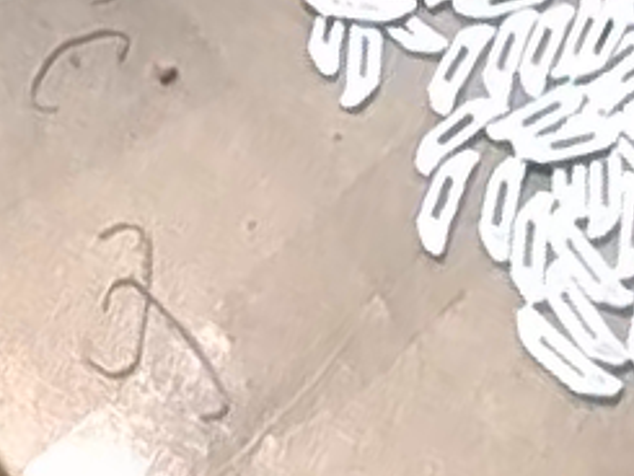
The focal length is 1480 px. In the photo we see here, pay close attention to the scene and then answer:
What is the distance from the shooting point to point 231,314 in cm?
42.1

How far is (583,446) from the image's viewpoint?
411mm

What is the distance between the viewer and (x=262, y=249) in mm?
431

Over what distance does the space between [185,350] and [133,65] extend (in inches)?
3.79

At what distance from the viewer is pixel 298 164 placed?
444 mm

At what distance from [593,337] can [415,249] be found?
0.057 metres

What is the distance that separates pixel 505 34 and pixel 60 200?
149 millimetres

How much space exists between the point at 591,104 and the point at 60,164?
0.163 m

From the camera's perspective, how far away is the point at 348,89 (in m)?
0.454

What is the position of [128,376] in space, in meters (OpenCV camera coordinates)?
(-0.052, 0.038, 0.412)

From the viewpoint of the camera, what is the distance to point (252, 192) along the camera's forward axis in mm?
438

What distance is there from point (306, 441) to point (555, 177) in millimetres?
112

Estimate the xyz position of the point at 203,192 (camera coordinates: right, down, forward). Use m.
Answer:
(-0.034, -0.013, 0.438)

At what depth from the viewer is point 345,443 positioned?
407 mm

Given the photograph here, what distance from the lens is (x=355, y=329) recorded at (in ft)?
1.384

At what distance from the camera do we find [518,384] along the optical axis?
41.7cm

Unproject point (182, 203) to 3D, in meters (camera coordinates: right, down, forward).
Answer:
(-0.040, -0.010, 0.435)

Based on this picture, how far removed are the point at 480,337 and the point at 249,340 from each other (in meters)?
0.065
